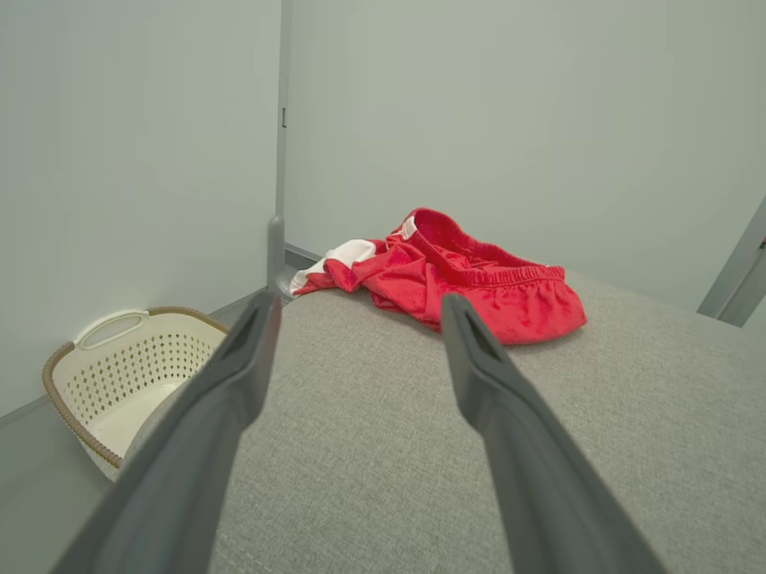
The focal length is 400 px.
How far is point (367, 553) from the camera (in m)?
0.21
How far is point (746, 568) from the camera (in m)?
0.20
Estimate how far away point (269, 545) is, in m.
0.21
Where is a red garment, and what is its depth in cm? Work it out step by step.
Position in the image: (431, 261)
Edge pixels: (341, 246), (582, 308)
Apparent span = √((582 − 341)² + (308 − 246)²) = 249 px
Real span ≈ 23.7 cm
Depth = focal length × real span ÷ apparent span = 400 × 23.7 ÷ 249 = 38.1 cm
